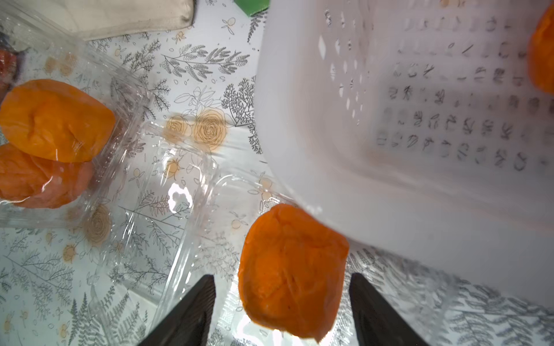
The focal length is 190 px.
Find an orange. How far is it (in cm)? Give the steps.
Pixel: (295, 253)
Endpoints: (241, 257), (342, 283)
Apparent size = √((342 − 241)² + (283 − 257)²) = 104 px
Physical size ≈ 5.9 cm
Depth = focal length × physical size ÷ apparent size = 190 × 5.9 ÷ 104 = 10.8 cm
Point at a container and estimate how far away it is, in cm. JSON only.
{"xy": [56, 56], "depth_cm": 27.9}
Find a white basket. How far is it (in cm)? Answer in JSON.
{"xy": [401, 102], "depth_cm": 14.1}
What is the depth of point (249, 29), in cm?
18.8
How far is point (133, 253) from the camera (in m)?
0.205
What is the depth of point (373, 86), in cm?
14.8
